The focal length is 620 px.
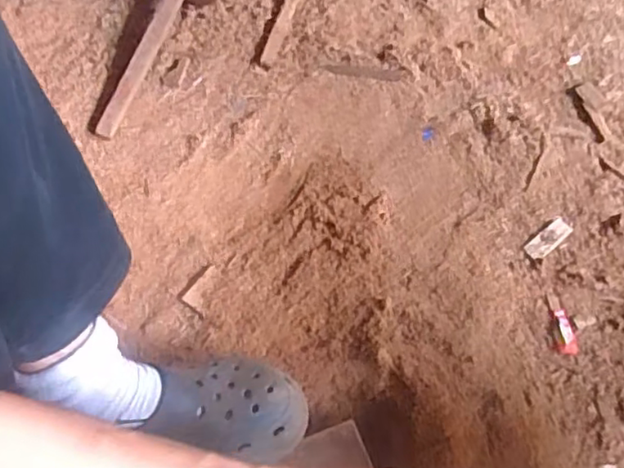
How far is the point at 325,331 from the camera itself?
0.664 m

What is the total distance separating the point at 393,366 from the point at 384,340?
28 millimetres

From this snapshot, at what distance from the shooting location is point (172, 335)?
66.6cm

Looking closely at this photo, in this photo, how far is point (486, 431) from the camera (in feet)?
1.984

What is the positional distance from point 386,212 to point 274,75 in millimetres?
245

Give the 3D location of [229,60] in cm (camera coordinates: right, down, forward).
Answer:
(-11.0, -23.1, 82.1)

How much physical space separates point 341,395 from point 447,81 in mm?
431

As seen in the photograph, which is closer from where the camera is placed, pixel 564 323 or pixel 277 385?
pixel 277 385

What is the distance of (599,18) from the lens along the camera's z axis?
867mm

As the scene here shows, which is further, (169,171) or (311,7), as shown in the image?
(311,7)

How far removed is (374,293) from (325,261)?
0.212 ft

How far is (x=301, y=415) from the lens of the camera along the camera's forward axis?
585mm

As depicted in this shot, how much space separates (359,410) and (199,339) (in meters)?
0.183

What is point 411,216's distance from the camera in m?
0.732

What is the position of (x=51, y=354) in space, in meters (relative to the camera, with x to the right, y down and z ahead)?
(-0.196, 0.091, 0.460)

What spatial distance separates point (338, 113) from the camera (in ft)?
2.603

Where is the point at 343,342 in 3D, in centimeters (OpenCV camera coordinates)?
(3.2, 11.4, 65.7)

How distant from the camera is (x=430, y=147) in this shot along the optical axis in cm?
78.5

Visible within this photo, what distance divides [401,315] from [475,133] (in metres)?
0.271

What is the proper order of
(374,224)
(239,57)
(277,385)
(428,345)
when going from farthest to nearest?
1. (239,57)
2. (374,224)
3. (428,345)
4. (277,385)

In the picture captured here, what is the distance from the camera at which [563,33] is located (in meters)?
0.863

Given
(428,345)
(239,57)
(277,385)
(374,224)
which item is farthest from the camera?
(239,57)

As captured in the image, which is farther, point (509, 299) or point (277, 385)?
point (509, 299)
